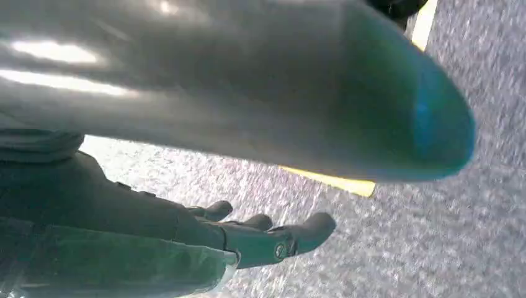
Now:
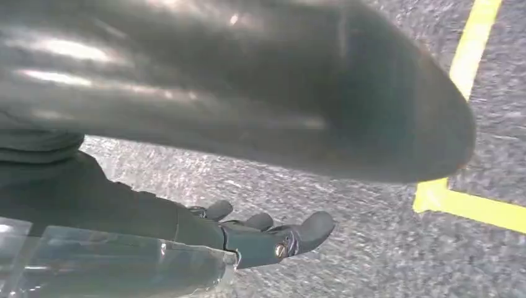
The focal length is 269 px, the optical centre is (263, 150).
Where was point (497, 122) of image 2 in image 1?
out of view
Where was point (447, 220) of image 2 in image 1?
out of view
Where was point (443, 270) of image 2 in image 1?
out of view
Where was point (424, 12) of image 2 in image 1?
out of view
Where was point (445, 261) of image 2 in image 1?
out of view
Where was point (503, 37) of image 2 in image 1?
out of view
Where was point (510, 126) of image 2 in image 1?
out of view
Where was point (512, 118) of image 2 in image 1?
out of view
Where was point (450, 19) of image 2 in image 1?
out of view
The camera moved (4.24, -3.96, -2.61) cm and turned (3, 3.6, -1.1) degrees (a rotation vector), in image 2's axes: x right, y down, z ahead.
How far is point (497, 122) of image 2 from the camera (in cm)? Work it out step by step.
Match in image 1: out of view, so can't triangulate
Depth ≈ 27.0 cm
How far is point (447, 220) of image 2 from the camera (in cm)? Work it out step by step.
Match in image 1: out of view, so can't triangulate
Depth ≈ 26.3 cm
